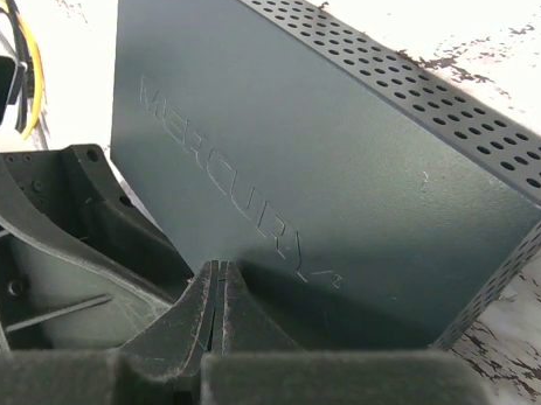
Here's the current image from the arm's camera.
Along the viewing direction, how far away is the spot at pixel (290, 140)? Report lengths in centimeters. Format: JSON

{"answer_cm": 11.4}

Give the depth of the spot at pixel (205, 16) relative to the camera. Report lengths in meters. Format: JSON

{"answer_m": 0.129}

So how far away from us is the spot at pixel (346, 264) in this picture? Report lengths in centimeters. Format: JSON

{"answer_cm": 10.9}

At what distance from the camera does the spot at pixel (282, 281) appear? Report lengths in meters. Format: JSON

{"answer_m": 0.129}

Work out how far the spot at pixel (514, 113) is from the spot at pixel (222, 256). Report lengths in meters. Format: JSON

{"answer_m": 0.093}

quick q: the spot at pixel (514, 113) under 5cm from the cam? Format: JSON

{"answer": false}

